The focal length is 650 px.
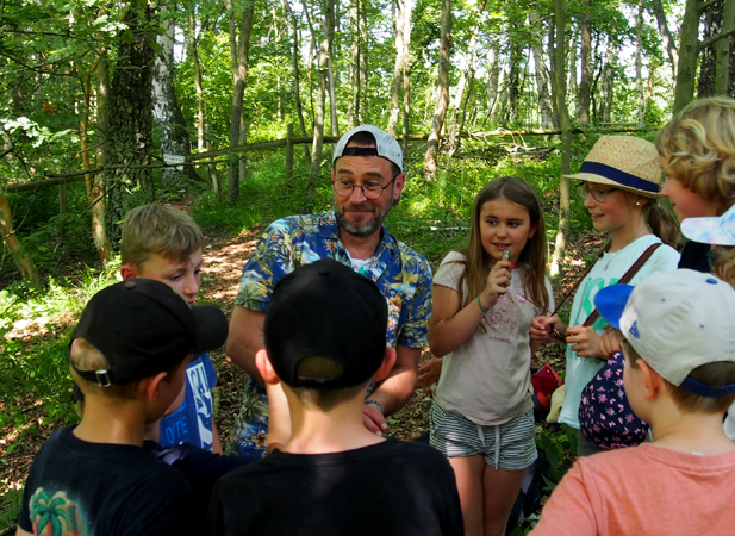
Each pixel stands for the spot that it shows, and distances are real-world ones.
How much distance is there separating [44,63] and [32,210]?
4.40 meters

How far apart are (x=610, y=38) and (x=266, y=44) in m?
12.4

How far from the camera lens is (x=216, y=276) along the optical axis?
8.08 metres

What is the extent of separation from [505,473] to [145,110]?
7209mm

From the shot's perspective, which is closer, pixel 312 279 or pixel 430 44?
pixel 312 279

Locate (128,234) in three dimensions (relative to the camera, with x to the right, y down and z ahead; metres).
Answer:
(-0.92, -0.13, 2.51)

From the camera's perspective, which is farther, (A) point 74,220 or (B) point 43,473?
(A) point 74,220

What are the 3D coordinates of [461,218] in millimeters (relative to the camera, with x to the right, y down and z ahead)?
(1342, -709, 9267)

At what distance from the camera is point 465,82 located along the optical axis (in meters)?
19.6

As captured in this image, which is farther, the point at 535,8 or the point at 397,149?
the point at 535,8

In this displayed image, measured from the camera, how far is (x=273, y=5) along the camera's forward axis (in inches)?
916

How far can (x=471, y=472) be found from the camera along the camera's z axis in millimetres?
2752

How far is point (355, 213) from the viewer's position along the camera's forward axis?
99.5 inches

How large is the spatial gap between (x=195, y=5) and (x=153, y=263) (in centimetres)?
516

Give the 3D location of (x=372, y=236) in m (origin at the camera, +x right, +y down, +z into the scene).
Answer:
(0.02, -0.13, 2.59)

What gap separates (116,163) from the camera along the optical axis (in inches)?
323

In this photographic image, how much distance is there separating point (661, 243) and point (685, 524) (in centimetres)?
145

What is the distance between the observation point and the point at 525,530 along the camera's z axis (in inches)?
129

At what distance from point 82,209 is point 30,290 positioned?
2.16 m

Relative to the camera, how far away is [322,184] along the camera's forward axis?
10.3m

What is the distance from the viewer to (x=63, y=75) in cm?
690

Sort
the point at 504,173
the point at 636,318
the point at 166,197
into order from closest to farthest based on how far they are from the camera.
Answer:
the point at 636,318
the point at 166,197
the point at 504,173

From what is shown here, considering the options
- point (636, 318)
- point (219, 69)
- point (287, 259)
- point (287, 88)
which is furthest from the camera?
point (287, 88)
